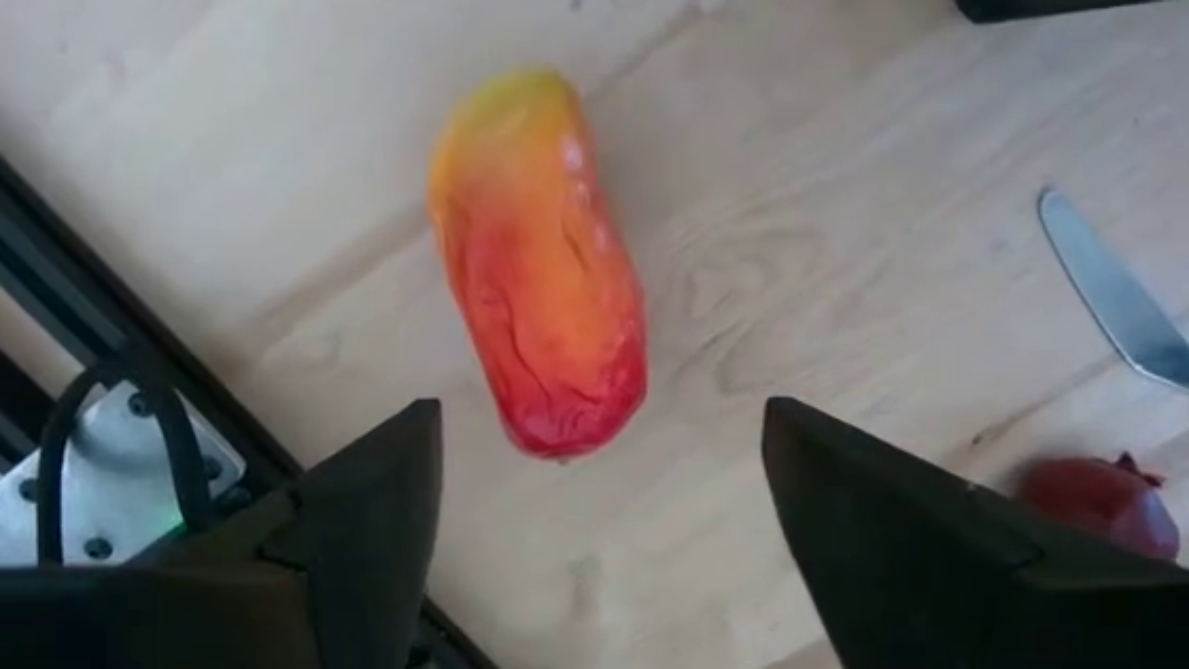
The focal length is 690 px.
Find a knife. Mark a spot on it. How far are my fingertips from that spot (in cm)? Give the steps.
Where the fingertips would meet: pixel (599, 422), depth: about 11.0 cm
Knife: pixel (1156, 349), depth: about 25.0 cm
Ahead = object depth - fingertip depth = 25.0 - 11.0 = 14.0 cm
Right of the fingertips: about 21.8 cm
Down from the fingertips: about -0.2 cm
Distance = sqrt(ahead^2 + right^2 + down^2) = sqrt(14.0^2 + 21.8^2 + (-0.2)^2) = 25.9 cm
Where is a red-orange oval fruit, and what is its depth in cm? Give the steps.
Location: (533, 251)
Edges: (482, 90), (597, 446)
Span in pixels = sqrt((597 - 482)^2 + (446 - 90)^2) = 374 px
True span: about 11.1 cm
Depth = focal length * true span / span in pixels = 690 * 11.1 / 374 = 20.5 cm
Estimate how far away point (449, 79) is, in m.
0.22
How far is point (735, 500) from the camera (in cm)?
27.1
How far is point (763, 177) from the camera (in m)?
0.23
